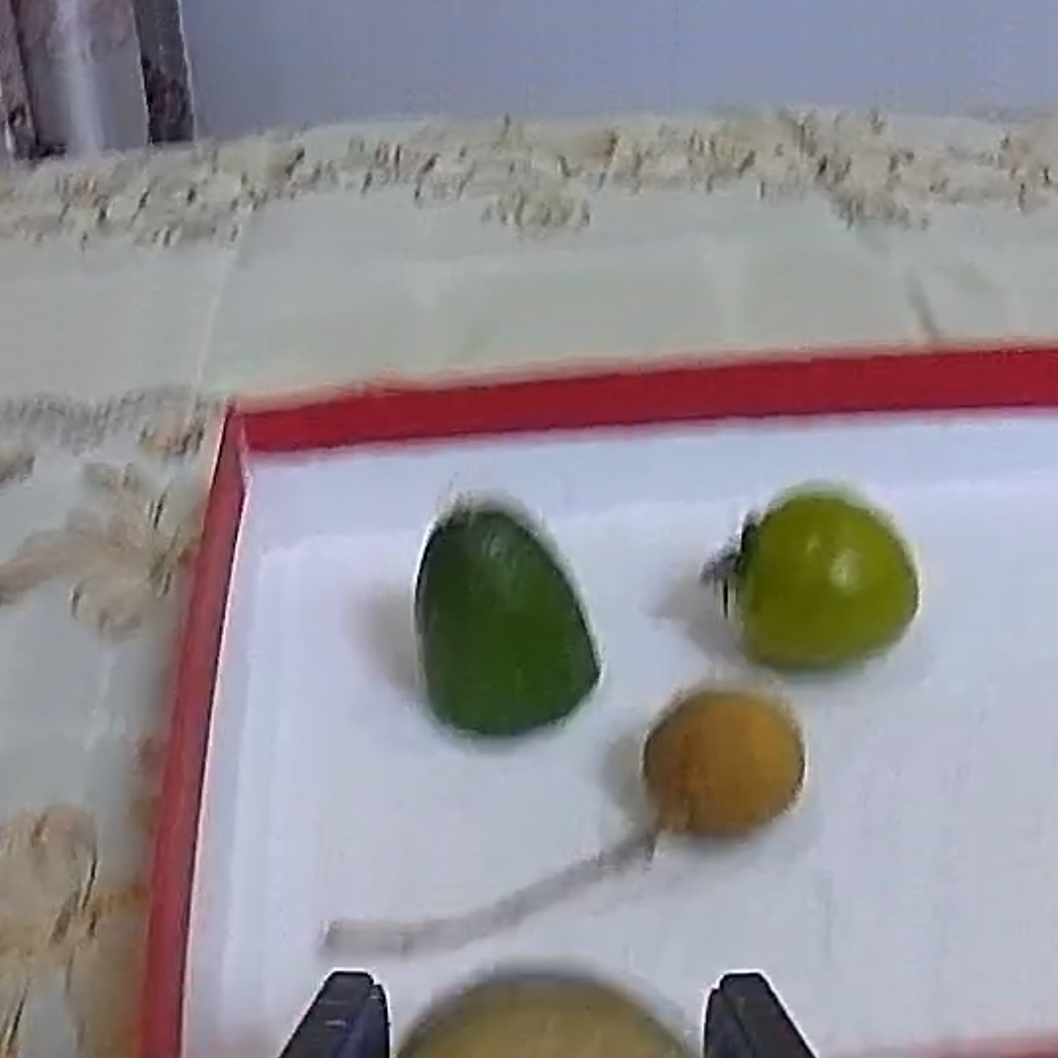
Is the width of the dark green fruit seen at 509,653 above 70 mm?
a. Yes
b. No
b
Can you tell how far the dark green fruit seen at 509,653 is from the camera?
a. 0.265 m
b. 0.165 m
a
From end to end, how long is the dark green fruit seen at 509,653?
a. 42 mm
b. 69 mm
a
